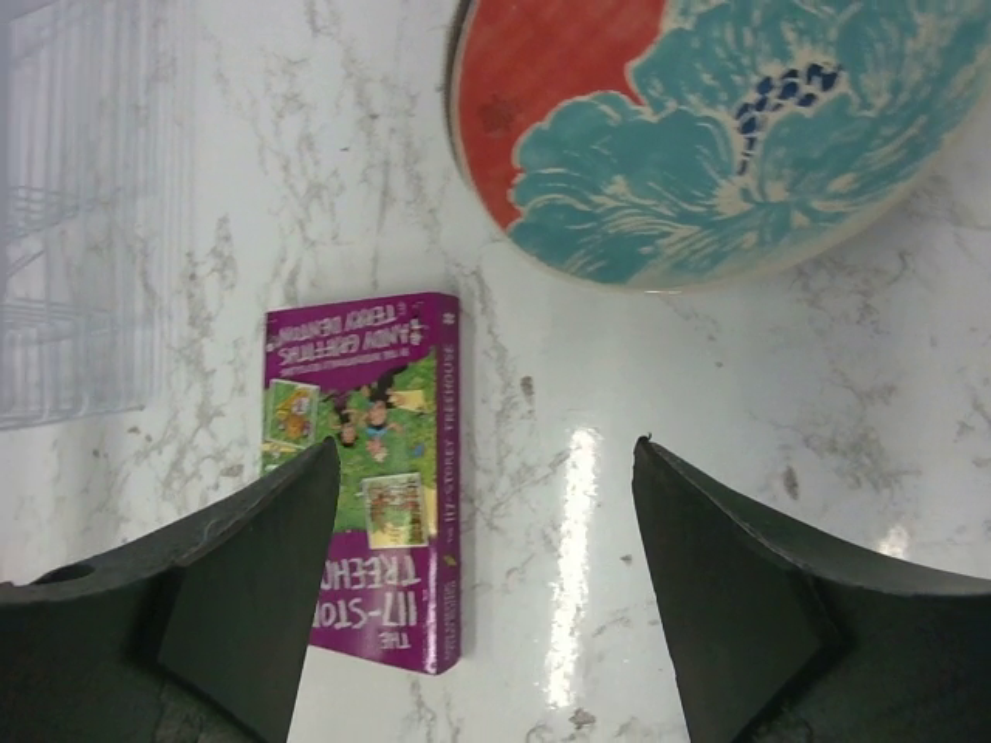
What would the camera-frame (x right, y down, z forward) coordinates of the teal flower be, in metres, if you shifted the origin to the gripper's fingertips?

(0.109, -0.115, 0.073)

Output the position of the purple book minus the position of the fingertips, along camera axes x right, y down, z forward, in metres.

(-0.072, -0.021, 0.189)

